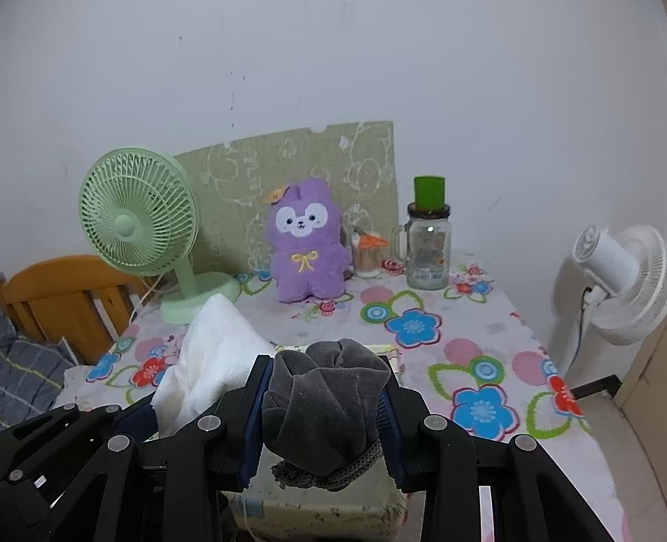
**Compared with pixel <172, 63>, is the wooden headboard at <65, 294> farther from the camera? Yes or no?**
yes

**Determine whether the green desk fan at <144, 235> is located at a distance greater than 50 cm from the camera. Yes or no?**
no

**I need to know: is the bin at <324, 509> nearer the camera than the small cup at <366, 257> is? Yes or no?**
yes

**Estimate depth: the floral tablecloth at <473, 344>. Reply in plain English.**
The floral tablecloth at <473, 344> sits 37 cm from the camera.

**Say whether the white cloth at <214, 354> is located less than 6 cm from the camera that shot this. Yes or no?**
no

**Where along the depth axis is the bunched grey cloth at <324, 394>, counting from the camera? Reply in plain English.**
The depth of the bunched grey cloth at <324, 394> is 9 cm.

